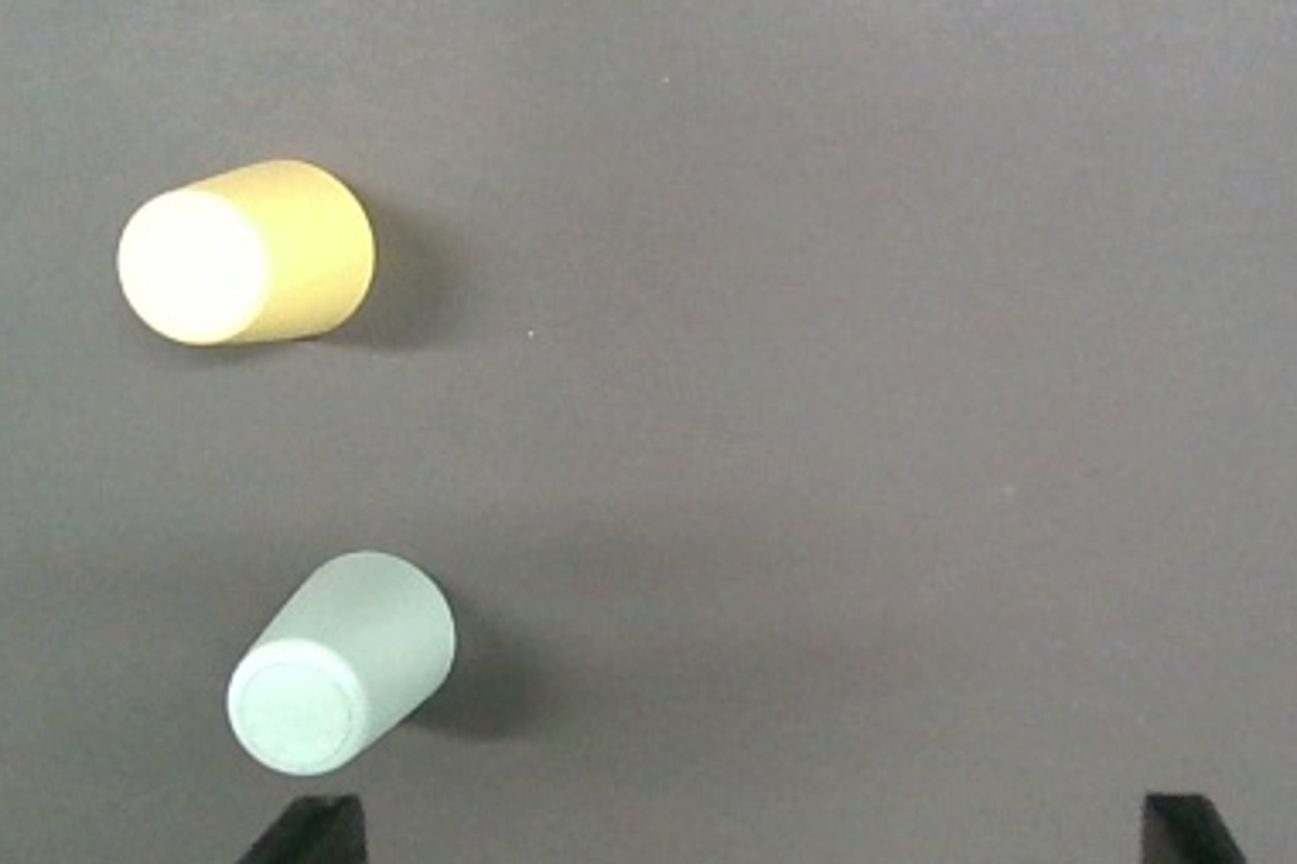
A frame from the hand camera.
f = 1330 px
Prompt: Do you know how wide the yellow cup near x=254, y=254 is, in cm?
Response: About 6 centimeters, judging by the image.

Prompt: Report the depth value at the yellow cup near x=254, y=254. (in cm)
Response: Looks like 48 centimeters.

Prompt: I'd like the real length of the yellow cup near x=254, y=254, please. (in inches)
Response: I'd guess 4 inches.

